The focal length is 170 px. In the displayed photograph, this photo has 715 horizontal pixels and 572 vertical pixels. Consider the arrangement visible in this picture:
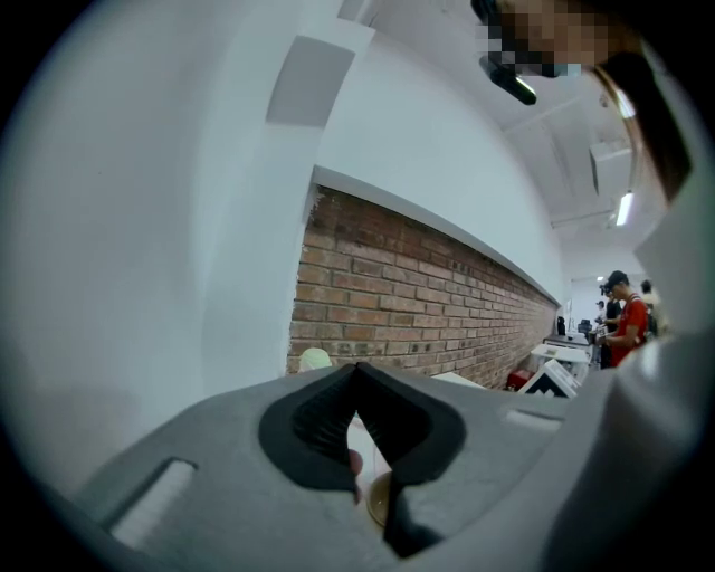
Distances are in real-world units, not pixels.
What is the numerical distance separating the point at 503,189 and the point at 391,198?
0.968 meters

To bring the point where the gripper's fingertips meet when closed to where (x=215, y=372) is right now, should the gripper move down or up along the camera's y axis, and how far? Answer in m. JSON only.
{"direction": "down", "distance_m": 0.120}

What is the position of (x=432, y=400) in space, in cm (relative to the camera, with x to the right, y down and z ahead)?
(3.3, 5.1, 6.1)

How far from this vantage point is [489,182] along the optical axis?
725 millimetres

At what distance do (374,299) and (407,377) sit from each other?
519 millimetres

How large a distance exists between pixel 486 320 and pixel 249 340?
1.229 meters

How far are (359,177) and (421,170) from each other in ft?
0.848

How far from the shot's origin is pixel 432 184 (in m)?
0.525

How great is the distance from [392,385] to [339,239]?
0.526 meters

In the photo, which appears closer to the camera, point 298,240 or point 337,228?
point 298,240

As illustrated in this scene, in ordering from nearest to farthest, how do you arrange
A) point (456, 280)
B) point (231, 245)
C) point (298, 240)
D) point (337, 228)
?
point (231, 245)
point (298, 240)
point (337, 228)
point (456, 280)

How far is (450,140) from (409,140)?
321 millimetres

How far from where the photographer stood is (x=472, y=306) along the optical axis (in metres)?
0.848

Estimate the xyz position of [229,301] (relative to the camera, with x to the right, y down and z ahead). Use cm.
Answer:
(-23.2, 3.3, 26.6)

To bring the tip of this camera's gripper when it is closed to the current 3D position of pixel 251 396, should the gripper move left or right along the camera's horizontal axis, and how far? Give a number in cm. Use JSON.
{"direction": "left", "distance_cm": 5.5}

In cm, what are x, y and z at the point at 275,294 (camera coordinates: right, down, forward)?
(-15.2, 2.2, 29.8)

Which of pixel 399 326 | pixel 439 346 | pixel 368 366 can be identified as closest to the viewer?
pixel 368 366

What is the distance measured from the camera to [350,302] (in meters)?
0.567

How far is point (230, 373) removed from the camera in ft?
0.847

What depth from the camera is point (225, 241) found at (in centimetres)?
26.3

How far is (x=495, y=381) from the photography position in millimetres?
1021

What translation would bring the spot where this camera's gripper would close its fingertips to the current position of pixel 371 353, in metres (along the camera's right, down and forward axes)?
(0.047, 0.208, 0.482)

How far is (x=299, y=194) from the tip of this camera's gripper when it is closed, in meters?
0.337

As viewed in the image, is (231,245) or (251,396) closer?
(251,396)

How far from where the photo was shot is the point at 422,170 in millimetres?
507

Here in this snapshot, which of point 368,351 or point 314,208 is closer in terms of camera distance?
point 314,208

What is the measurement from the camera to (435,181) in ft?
1.739
